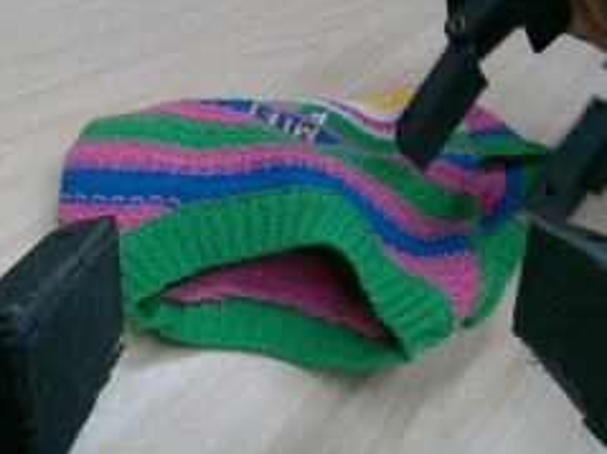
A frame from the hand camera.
Looking through the camera, pixel (166, 46) is about 30.3 cm away.
The camera is separated from pixel (300, 361) by 18.1 cm.
Measured point to point, pixel (166, 46) and pixel (364, 384) are 21.7 cm apart.
